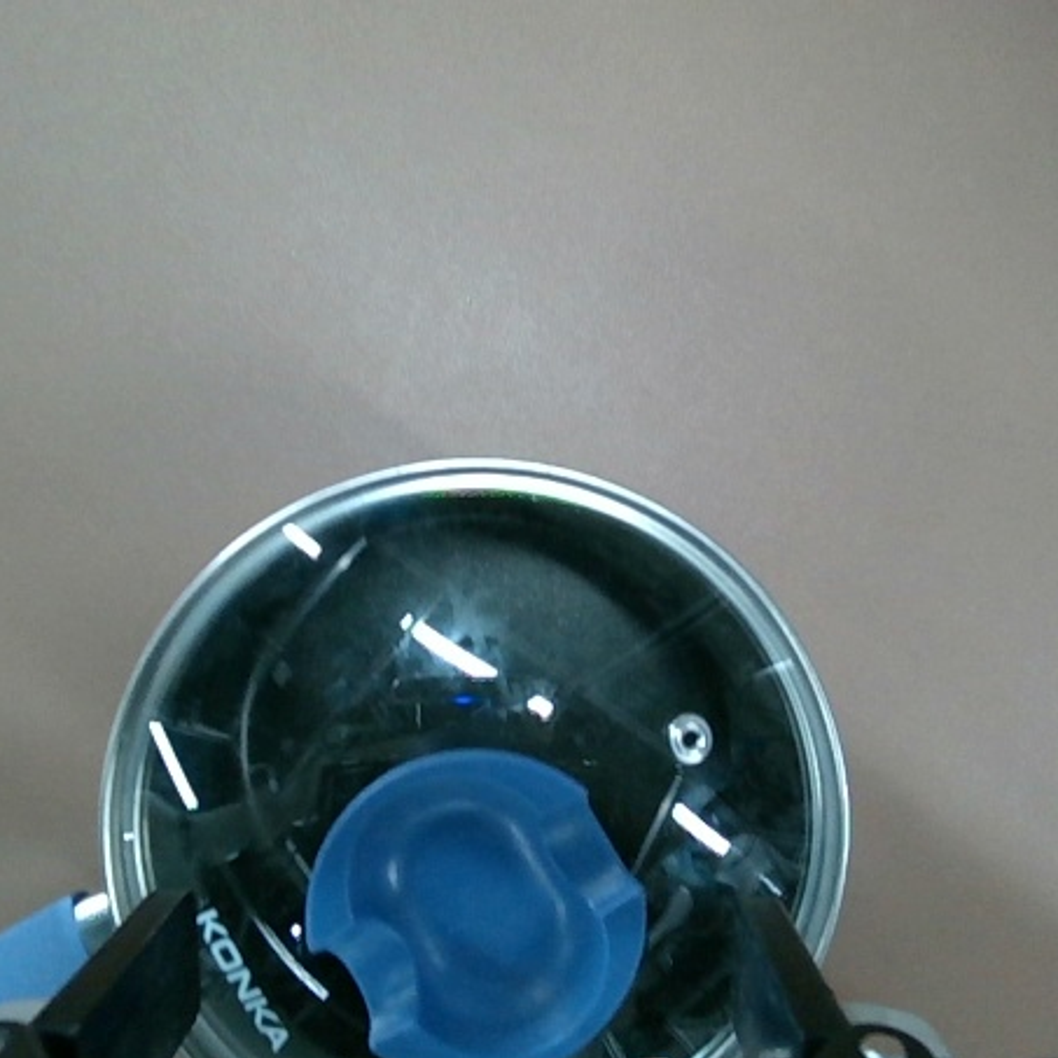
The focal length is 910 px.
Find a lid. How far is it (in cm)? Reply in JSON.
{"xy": [433, 608], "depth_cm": 24.7}
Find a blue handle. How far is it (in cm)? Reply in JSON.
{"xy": [33, 958], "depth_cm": 21.4}
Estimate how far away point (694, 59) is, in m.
0.286
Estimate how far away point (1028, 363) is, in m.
0.296
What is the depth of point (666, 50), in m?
0.286
